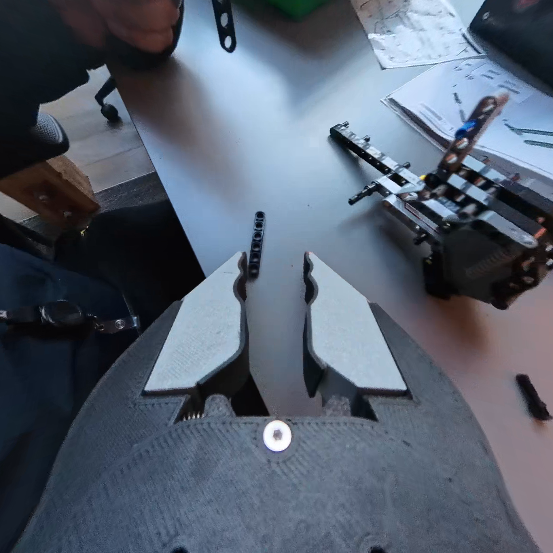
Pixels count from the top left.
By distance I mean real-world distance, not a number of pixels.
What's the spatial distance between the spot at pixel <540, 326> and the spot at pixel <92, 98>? approx. 179.0 cm
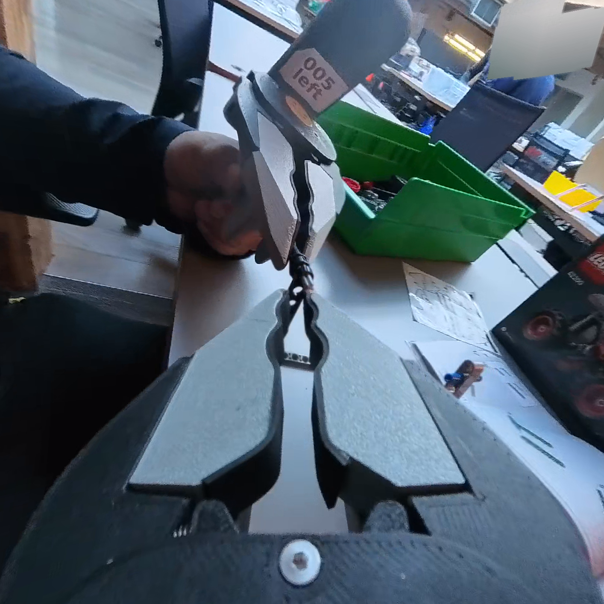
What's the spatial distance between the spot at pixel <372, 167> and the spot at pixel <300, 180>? approx. 40.2 cm
